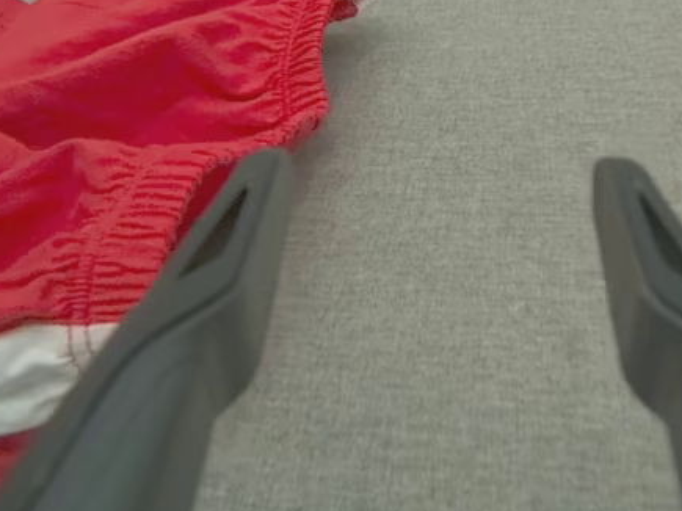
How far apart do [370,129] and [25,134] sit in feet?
0.330

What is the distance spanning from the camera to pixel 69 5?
0.946 ft

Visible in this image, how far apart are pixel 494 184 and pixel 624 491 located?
0.094m

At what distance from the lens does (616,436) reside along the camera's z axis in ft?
0.538

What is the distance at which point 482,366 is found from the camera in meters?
0.183

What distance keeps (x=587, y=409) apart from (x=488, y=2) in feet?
0.629

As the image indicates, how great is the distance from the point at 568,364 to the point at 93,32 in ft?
0.595

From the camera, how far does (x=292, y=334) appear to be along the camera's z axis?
20.1 centimetres

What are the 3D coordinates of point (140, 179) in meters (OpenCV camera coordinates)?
(-0.046, -0.018, 0.185)

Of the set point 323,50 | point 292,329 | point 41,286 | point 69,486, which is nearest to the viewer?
point 69,486

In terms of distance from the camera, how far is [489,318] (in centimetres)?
19.1

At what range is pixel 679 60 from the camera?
0.803 feet

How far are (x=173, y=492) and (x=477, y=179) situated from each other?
0.165 meters

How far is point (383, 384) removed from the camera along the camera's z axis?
0.609ft

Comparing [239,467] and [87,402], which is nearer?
[87,402]

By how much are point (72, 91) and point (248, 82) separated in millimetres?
50

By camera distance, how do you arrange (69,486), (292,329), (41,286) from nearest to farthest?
(69,486) → (41,286) → (292,329)

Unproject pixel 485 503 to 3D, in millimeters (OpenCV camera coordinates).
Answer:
(30, 50, 163)

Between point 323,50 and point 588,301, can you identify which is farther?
point 323,50

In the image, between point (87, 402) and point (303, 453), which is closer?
point (87, 402)

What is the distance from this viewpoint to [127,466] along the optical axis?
7.0cm

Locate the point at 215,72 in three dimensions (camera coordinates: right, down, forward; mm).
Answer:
(-38, -57, 238)

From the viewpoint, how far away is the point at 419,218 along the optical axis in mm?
218
